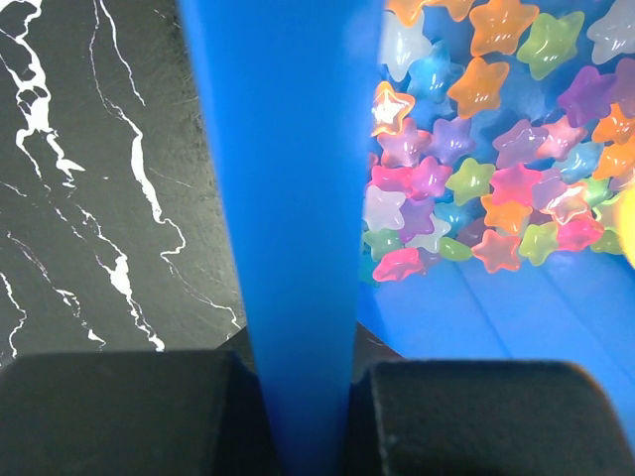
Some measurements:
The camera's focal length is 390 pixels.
**Question:** Estimate how far the surface at (406,49) lies from the surface at (293,55) in the physical scene. Roughly is fine.
**Answer:** 121 mm

**Question:** Please report the distance between the lens and the surface at (37,56). Roughly is fine.
**Answer:** 176 mm

**Question:** Can you tell how far the surface at (477,270) is from the camera? Roughly is fine.
**Answer:** 179 mm

**Question:** The surface at (158,283) nearer to the lens than the surface at (406,49)?
**Answer:** no

**Question:** Compare the depth of the surface at (132,182) and the surface at (293,55); which is closer to the camera?
**Answer:** the surface at (293,55)

**Question:** How far does the surface at (548,274) lie from the point of view of this shot? Roughly is fine.
**Answer:** 177 mm

